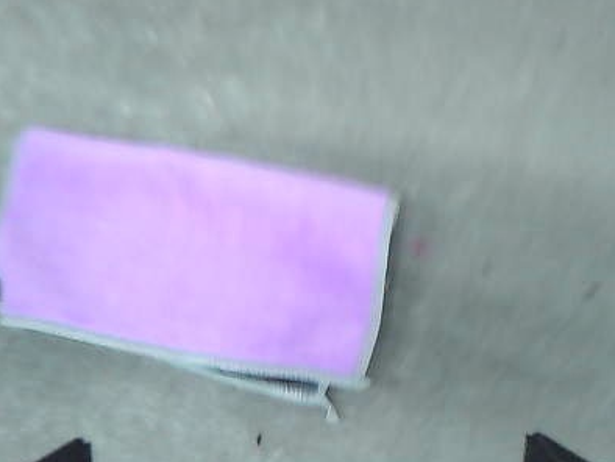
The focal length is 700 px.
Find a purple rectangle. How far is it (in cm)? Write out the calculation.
Position in the image: (186, 255)
Edge pixels: (1, 200), (383, 313)
Size in pixels = sqrt((383 - 1)^2 + (313 - 200)^2) = 398 px
True size ≈ 22.7 cm
Depth = focal length * true size / size in pixels = 700 * 22.7 / 398 = 39.9 cm
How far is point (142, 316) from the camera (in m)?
0.383
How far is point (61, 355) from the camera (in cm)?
39.5
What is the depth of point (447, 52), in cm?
41.3
